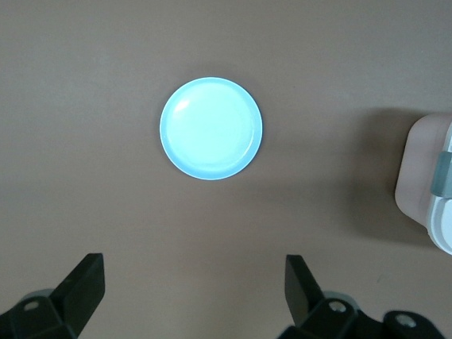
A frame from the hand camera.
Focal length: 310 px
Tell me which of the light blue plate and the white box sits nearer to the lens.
Of the light blue plate and the white box, the lower depth value goes to the white box.
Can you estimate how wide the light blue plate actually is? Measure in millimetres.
In reality, the light blue plate is 189 millimetres wide.
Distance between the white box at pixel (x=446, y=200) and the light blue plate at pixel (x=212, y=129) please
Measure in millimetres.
The distance from the white box to the light blue plate is 380 millimetres.
